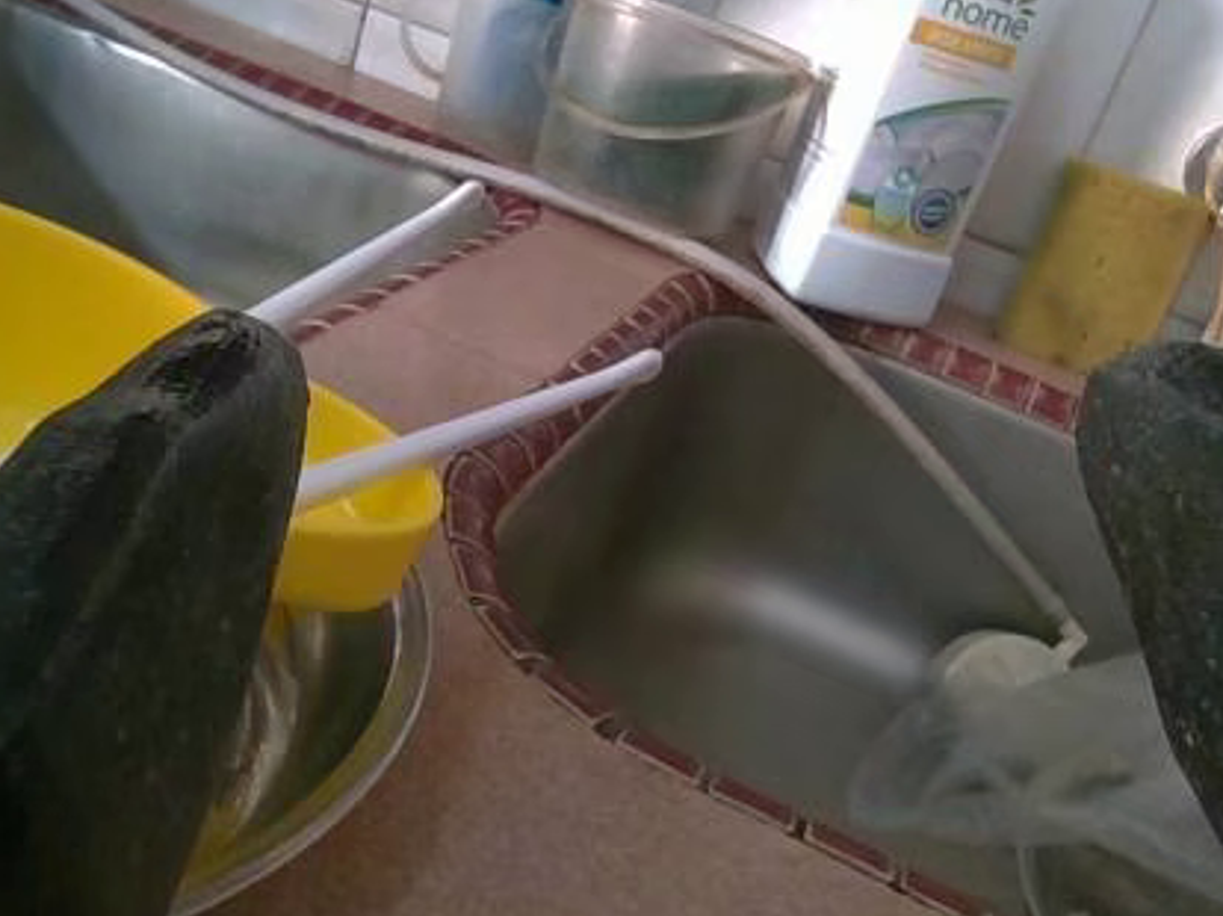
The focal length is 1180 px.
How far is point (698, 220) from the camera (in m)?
0.525
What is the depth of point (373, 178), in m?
0.589
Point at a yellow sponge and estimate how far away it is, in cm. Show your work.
Location: (1100, 285)
Edges: (1066, 367), (1144, 182)
Span in pixels = √((1144 - 1066)² + (367 - 182)²) = 201 px
Real span ≈ 9.1 cm
Distance from the camera = focal length · real span / span in pixels = 1180 · 9.1 / 201 = 53.4 cm
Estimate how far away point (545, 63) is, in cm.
57.3
